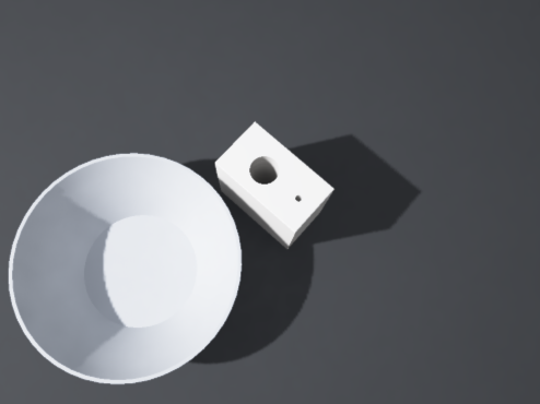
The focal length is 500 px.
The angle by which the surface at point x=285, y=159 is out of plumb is 90°.
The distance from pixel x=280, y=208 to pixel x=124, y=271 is 14.5 cm.
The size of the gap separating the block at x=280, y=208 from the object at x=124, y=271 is 1.1 cm.
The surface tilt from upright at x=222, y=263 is 35°.
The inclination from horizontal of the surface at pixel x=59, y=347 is 58°.
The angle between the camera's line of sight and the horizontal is 76°.
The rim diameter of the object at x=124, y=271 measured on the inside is 15.7 cm.
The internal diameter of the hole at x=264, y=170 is 2.1 cm.
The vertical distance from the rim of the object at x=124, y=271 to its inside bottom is 4.9 cm.
